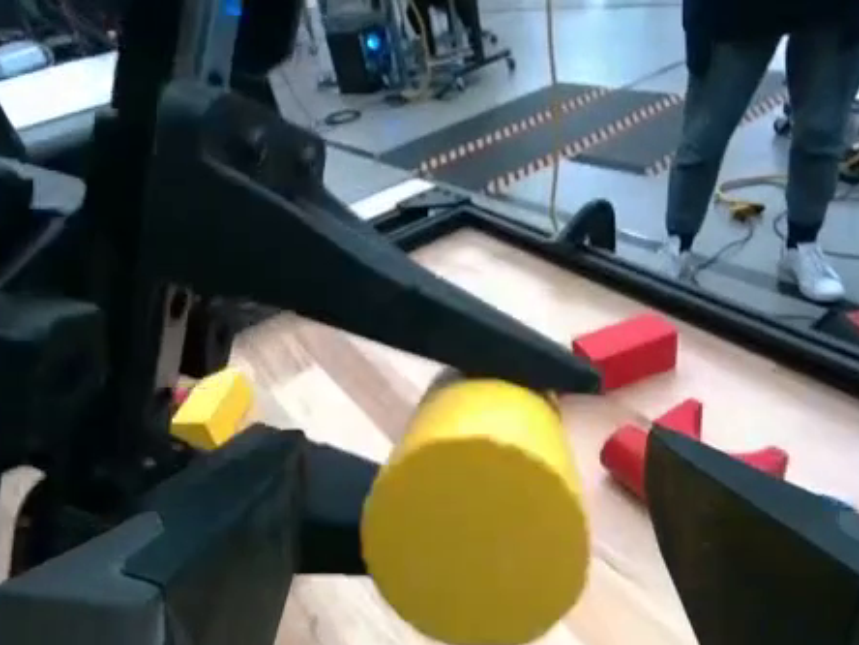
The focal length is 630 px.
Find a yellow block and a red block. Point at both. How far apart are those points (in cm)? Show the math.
Yellow block: pixel (474, 523), depth ≈ 7.8 cm
Red block: pixel (629, 347), depth ≈ 40.1 cm
Gap in the image plane ≈ 13.4 cm
Depth gap = 40.1 - 7.8 = 32.3 cm
Distance = sqrt(gap in the image plane^2 + depth gap^2) = sqrt(13.4^2 + 32.3^2) = 35.0 cm
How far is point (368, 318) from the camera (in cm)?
10.3
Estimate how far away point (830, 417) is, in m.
0.356
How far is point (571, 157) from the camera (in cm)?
326.2
